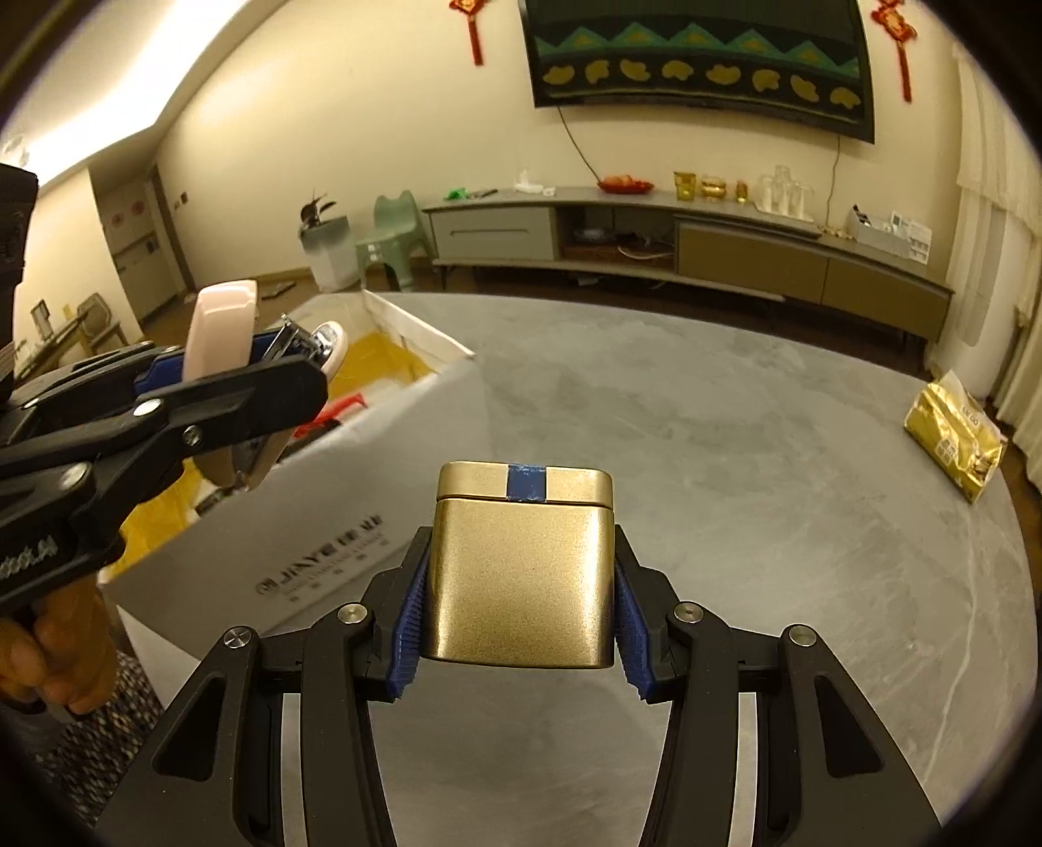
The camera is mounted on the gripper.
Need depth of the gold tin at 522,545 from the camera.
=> Depth: 9.4 cm.
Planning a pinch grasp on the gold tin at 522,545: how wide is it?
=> 4.5 cm or so.
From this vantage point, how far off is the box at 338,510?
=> Around 22.5 cm.
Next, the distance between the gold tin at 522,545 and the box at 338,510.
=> That's roughly 17.2 cm.
